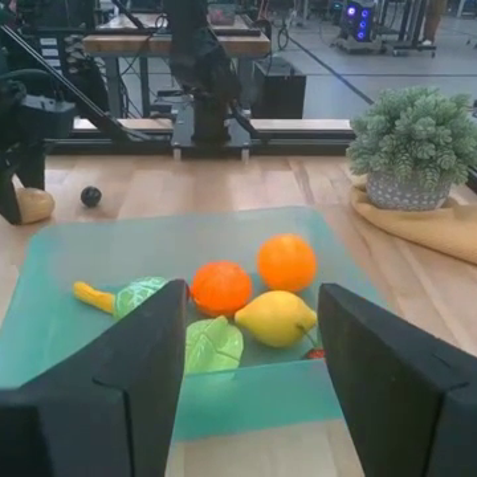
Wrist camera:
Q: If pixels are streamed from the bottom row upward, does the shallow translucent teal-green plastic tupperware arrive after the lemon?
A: no
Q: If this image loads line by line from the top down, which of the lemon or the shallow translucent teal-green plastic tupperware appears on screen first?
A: the lemon
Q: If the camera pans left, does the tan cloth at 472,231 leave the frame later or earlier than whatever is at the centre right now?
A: earlier
